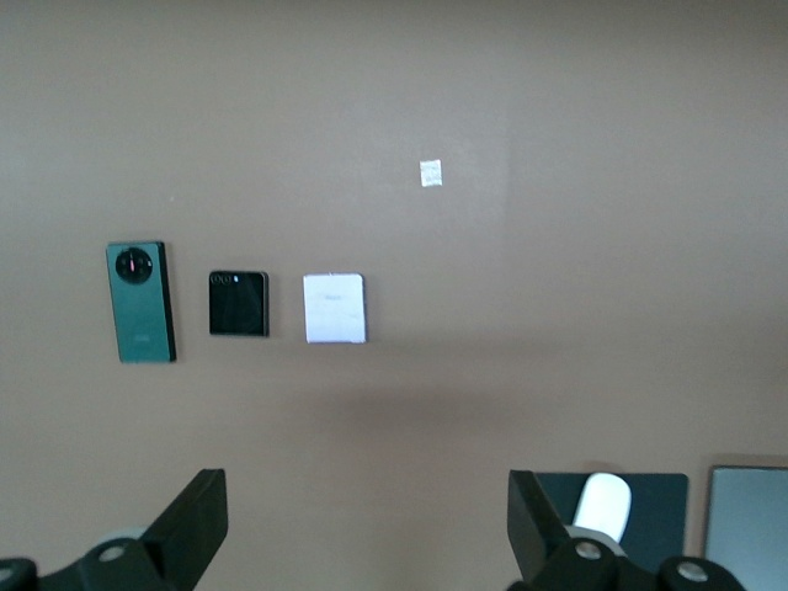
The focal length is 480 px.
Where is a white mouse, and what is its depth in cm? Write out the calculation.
Pixel: (602, 500)
Edge pixels: (596, 531), (615, 475)
Apparent size = sqrt((615 - 596)^2 + (531 - 475)^2) = 59 px
Real size: about 7.7 cm
Depth = focal length * real size / apparent size = 480 * 7.7 / 59 = 62.6 cm
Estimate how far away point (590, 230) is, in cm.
58.1
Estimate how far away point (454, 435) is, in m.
0.622
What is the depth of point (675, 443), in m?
0.611
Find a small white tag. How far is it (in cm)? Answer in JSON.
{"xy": [431, 175], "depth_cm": 58.0}
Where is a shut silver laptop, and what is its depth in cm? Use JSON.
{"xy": [746, 522], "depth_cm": 61.5}
